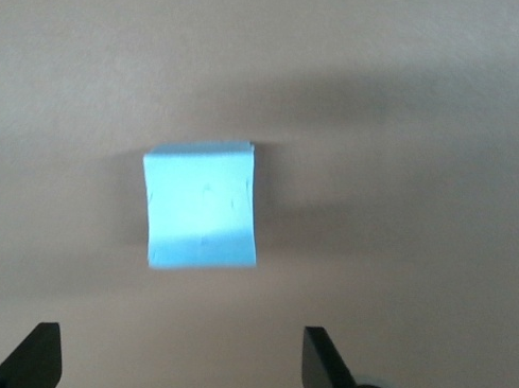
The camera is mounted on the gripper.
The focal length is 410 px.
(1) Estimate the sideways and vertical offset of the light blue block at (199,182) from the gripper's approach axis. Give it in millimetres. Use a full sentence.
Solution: The gripper should go 5 mm to the right and 64 mm up.
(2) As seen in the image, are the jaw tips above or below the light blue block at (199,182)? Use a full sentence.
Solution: In the image, the jaw tips are below the light blue block at (199,182).
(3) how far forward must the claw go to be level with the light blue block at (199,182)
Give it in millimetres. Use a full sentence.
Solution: Measured along the approach axis, the fingertips are short of the light blue block at (199,182) by 59 mm.
